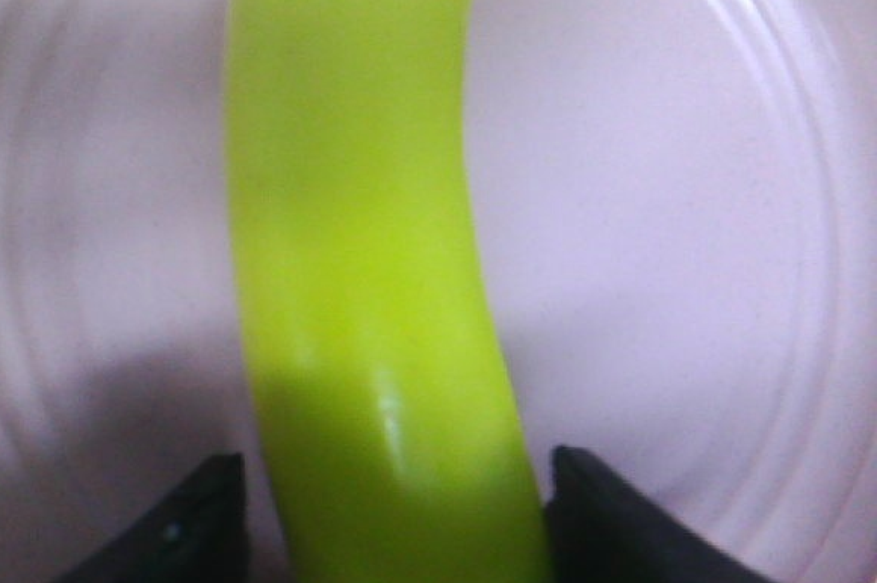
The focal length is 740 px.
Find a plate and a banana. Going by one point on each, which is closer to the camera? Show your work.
Plate: at (666, 224), depth ≈ 15.2 cm
Banana: at (365, 331), depth ≈ 9.4 cm
Depths: 9.4 < 15.2
Closer: banana
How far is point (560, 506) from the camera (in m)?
0.107
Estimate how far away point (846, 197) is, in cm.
15.8
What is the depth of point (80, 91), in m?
0.121
